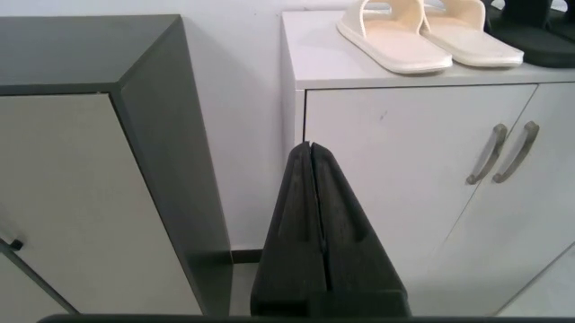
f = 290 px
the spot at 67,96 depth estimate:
0.28m
